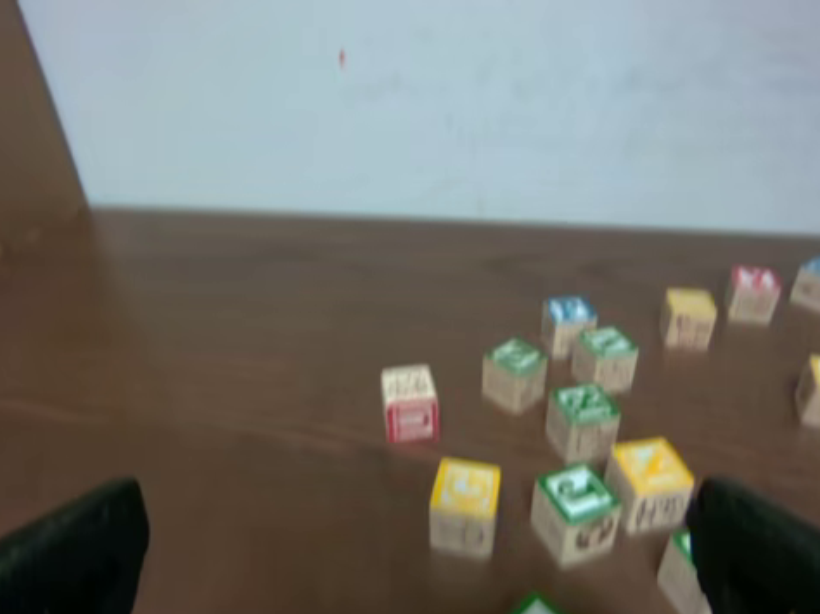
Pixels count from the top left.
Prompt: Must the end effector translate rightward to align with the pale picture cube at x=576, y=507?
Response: yes

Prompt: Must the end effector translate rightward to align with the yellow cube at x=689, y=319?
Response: yes

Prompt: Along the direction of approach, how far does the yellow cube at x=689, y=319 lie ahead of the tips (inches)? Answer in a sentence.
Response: For the fingertips to be even with the yellow cube at x=689, y=319, the arm must advance 11.0 inches.

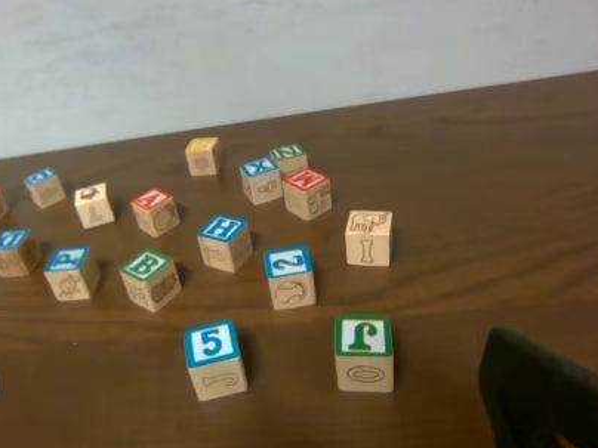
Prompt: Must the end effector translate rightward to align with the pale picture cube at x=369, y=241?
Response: yes

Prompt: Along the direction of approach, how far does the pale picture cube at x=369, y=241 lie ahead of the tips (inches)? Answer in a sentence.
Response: For the fingertips to be even with the pale picture cube at x=369, y=241, the arm must advance 9.0 inches.

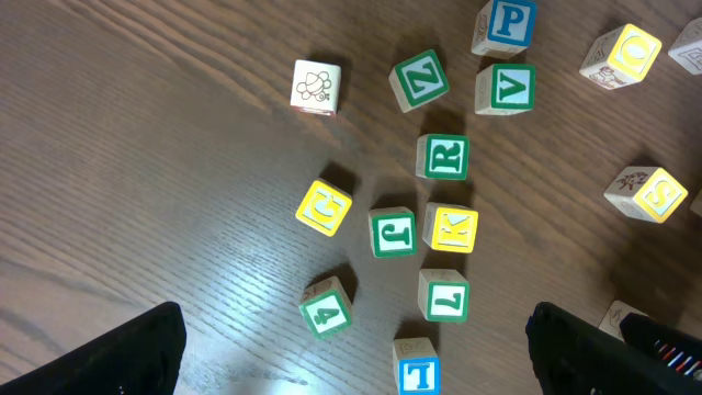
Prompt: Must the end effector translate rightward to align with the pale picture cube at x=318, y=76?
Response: no

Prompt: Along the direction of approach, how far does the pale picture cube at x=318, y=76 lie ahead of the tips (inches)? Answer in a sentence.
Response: For the fingertips to be even with the pale picture cube at x=318, y=76, the arm must advance 6.9 inches.

